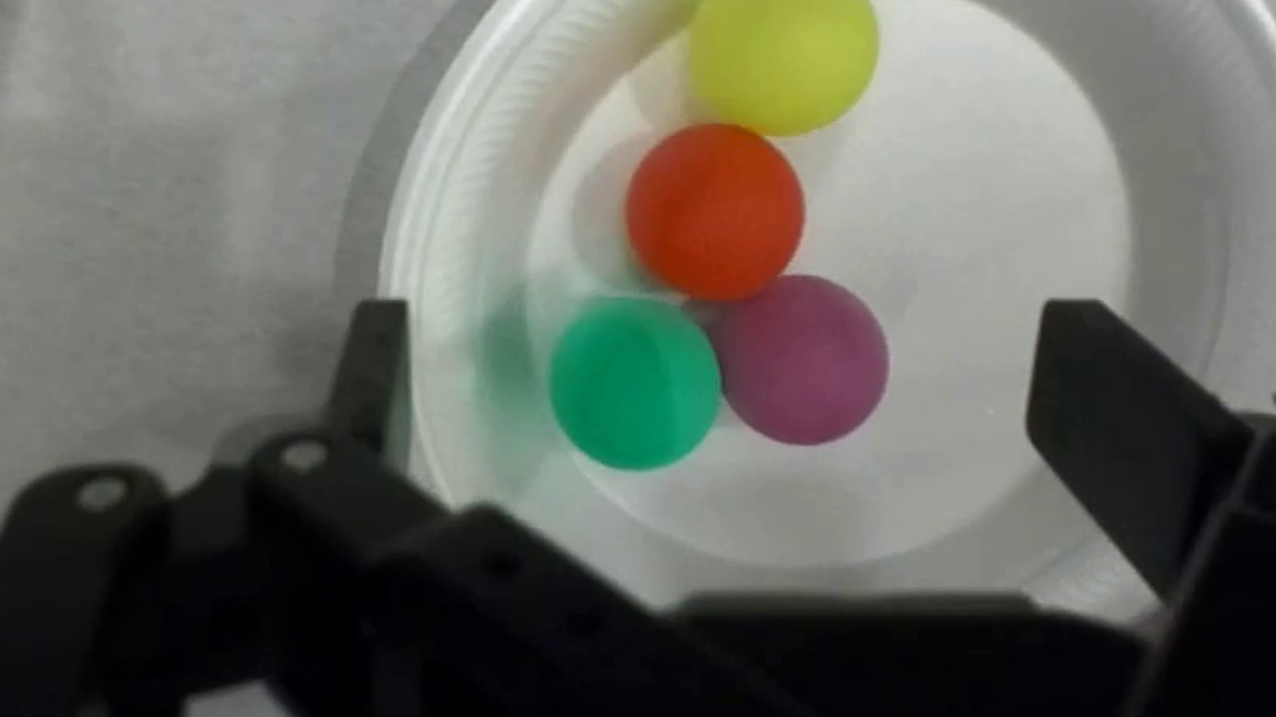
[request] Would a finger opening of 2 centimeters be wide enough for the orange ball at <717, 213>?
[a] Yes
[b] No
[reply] [b]
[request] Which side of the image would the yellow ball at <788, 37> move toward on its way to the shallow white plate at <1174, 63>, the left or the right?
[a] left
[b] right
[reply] [b]
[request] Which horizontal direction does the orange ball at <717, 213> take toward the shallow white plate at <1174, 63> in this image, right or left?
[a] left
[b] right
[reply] [b]
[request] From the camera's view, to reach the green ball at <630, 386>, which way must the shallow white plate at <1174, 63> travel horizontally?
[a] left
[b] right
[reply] [a]
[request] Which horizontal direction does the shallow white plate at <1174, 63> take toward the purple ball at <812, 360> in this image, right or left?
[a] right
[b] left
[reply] [b]
